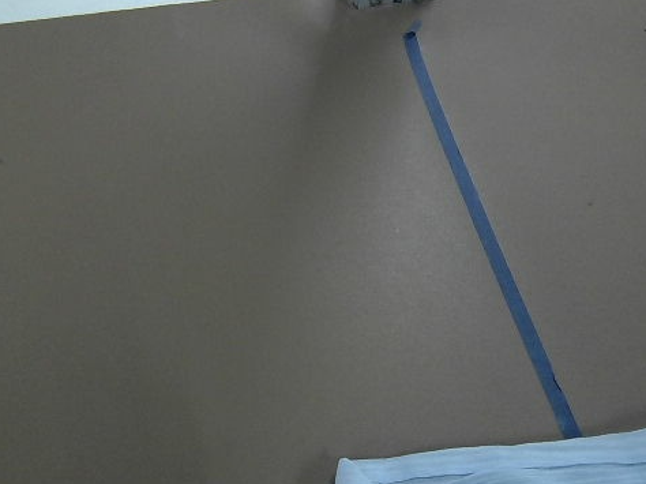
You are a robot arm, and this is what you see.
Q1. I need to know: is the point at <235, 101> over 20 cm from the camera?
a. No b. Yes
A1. b

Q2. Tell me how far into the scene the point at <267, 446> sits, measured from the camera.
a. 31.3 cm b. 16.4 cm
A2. a

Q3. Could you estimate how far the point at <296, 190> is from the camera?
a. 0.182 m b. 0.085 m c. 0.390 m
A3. c

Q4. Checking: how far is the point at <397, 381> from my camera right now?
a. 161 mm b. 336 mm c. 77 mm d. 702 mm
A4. b

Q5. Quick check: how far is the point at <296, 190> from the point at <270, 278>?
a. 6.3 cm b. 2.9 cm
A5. a

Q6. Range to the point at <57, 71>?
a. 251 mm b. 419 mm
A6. b

